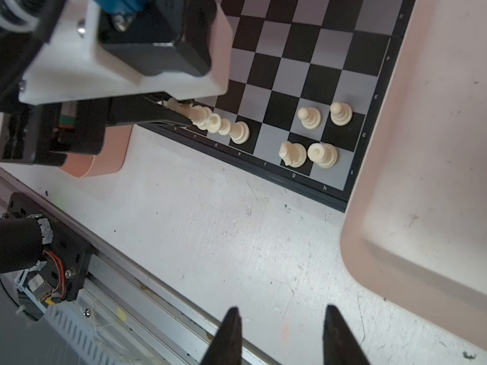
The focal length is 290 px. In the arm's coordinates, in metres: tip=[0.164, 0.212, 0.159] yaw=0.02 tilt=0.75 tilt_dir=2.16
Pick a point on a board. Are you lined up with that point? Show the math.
Board: at (318, 9)
Spot straight below the gripper: (350, 259)
Error right in the image: about -0.021 m
Error up in the image: about 0.181 m
Image right, in the arm's axes = (cos(yaw), sin(yaw)) = (cos(0.02), sin(0.02)) = (1.000, 0.020)
Image up, in the arm's axes = (-sin(yaw), cos(yaw)) = (-0.020, 1.000)
Move = error right * image right + error up * image up = -0.021 * (1.000, 0.020) + 0.181 * (-0.020, 1.000) = (-0.025, 0.181) m
Target = tip + move = (0.164, 0.212) + (-0.025, 0.181) = (0.139, 0.393) m
Length of the move = sqrt((-0.025)^2 + 0.181^2) = 0.183 m
Lined up (within 0.02 m)? 0.183 >= 0.02, so no
